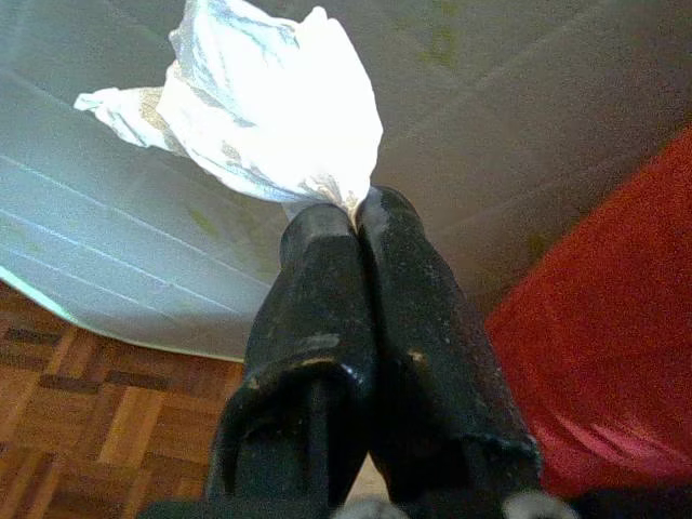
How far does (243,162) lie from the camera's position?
9.1 centimetres

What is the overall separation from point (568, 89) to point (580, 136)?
3.4 cm

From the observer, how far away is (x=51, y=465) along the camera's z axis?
2.534 feet

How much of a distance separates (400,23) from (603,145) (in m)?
0.133

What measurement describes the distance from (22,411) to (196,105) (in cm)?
98.4

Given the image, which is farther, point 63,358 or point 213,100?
point 63,358

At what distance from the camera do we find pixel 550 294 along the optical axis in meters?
0.244

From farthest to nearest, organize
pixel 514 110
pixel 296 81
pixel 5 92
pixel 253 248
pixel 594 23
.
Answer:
pixel 253 248
pixel 5 92
pixel 514 110
pixel 594 23
pixel 296 81

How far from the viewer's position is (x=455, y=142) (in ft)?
0.850

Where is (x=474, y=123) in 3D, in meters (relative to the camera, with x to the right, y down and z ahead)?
(0.072, -0.075, 0.245)

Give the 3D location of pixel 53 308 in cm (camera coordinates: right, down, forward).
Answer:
(-50.4, 8.9, 74.4)

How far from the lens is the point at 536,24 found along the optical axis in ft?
0.633

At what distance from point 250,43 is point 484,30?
15.4 cm

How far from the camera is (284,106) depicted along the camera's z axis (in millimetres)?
90

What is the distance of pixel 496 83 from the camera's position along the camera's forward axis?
0.725ft

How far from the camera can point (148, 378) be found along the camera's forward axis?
813 mm

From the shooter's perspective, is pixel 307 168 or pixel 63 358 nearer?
pixel 307 168

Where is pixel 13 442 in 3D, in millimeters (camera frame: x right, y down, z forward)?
(-611, 341, 797)

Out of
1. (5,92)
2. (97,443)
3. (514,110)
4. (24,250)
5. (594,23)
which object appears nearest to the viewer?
(594,23)

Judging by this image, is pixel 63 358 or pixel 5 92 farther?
pixel 63 358

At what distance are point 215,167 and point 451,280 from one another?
0.185ft

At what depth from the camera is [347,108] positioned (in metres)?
0.094
